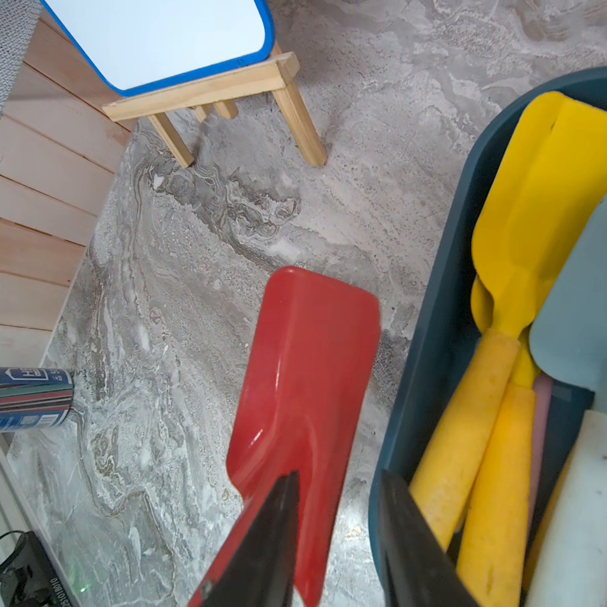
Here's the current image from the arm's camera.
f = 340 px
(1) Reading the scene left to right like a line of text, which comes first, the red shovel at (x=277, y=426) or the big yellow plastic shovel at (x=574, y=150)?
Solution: the red shovel
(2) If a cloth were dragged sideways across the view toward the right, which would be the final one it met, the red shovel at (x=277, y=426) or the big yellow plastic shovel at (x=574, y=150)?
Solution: the big yellow plastic shovel
